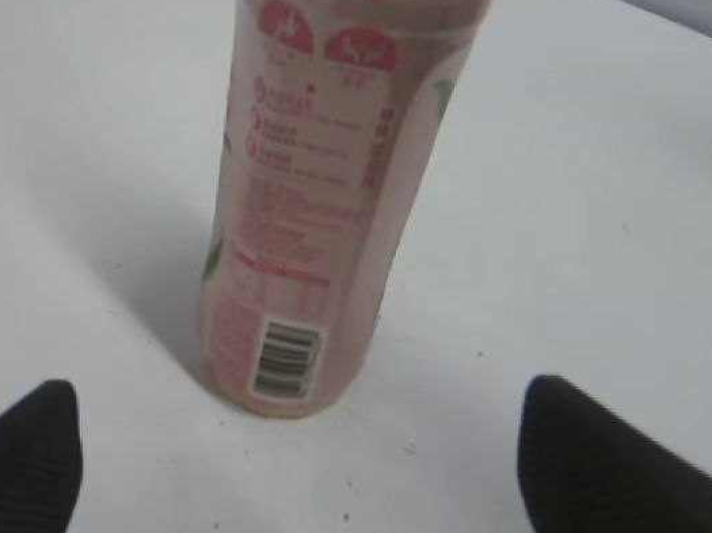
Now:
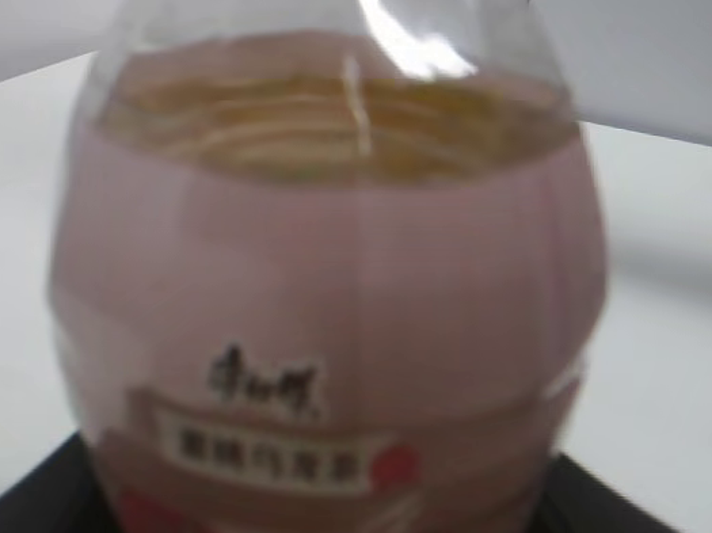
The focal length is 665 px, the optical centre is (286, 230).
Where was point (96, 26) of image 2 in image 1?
out of view
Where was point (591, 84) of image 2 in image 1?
out of view
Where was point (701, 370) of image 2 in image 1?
out of view
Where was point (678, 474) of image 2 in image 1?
out of view
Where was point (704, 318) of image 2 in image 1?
out of view
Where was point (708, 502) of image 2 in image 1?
out of view
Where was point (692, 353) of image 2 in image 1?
out of view
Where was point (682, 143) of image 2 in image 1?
out of view
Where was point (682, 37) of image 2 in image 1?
out of view
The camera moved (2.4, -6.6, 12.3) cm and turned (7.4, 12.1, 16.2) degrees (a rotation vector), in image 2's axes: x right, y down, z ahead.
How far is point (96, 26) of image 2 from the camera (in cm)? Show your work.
Match in image 1: out of view, so can't triangulate
Estimated depth ≈ 71.0 cm
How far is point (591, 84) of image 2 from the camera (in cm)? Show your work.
Match in image 1: out of view, so can't triangulate
Estimated depth ≈ 55.4 cm
